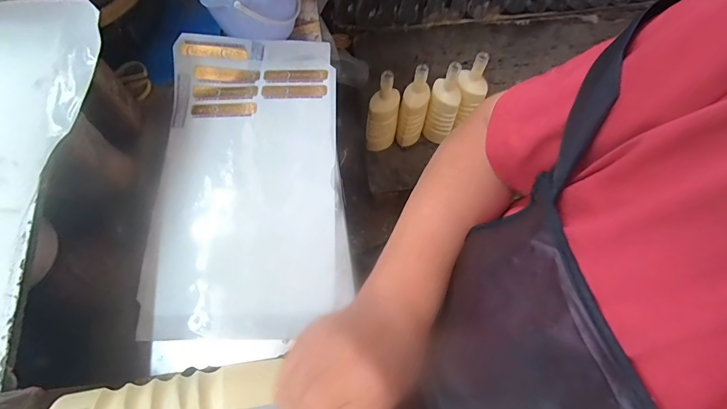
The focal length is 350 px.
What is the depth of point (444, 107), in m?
0.92
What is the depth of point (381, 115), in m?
0.93
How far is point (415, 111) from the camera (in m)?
0.94
